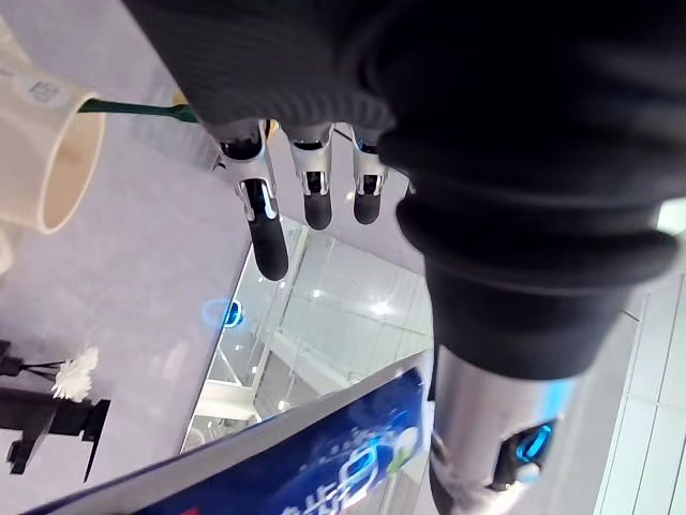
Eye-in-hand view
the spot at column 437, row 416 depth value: 10.6 centimetres
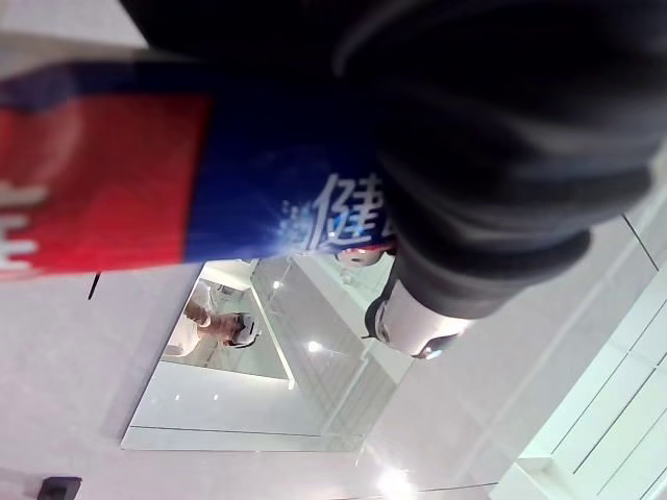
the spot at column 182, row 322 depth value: 54.7 centimetres
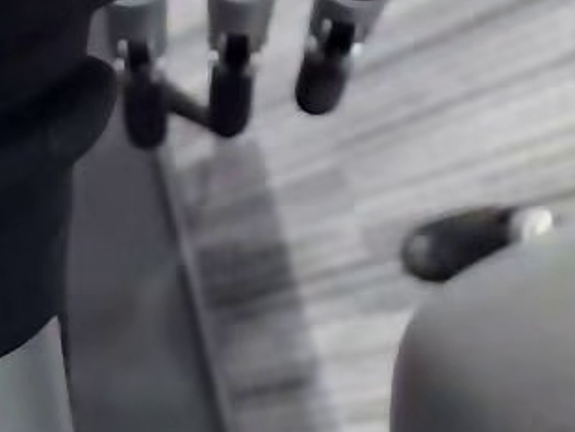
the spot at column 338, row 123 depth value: 67.7 centimetres
